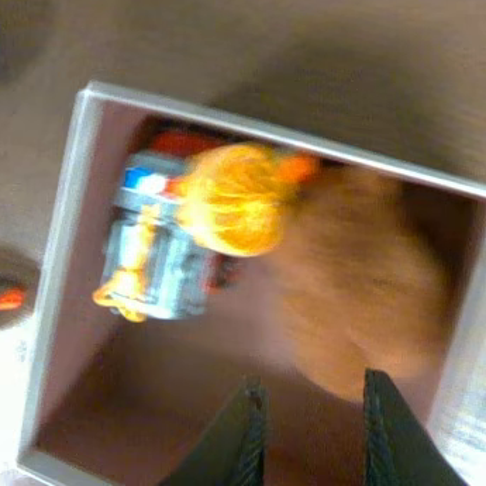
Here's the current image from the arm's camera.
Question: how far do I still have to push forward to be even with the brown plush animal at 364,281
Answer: about 3.8 in

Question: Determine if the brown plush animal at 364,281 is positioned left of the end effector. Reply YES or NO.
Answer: NO

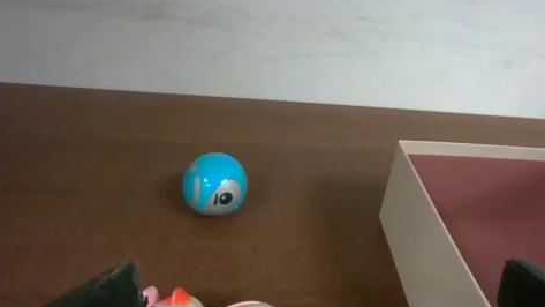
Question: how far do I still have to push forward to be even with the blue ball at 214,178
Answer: about 8.5 in

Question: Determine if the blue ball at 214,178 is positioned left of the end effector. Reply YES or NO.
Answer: YES

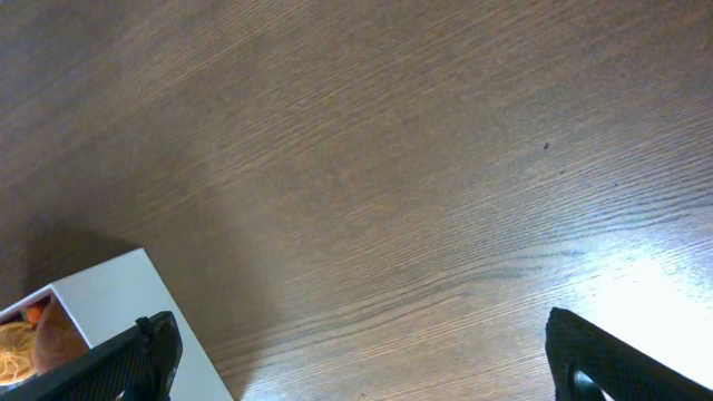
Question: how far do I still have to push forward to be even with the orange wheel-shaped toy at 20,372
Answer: about 5.9 in

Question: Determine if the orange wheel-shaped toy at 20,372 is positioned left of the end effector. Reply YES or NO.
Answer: YES

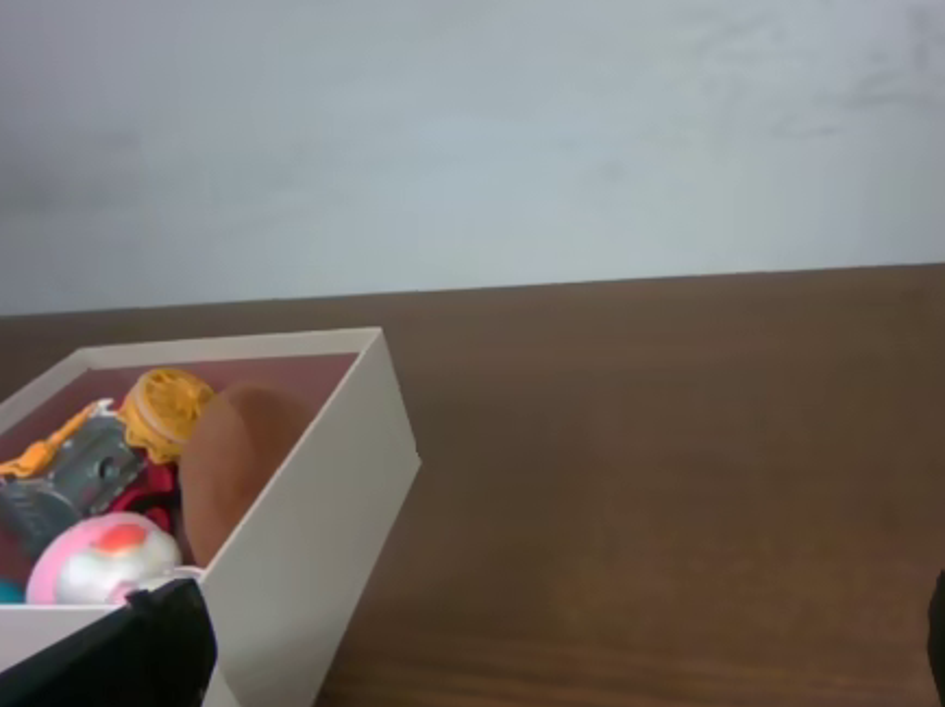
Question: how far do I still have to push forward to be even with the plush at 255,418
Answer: about 8.6 in

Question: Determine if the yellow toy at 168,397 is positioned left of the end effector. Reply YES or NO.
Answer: YES

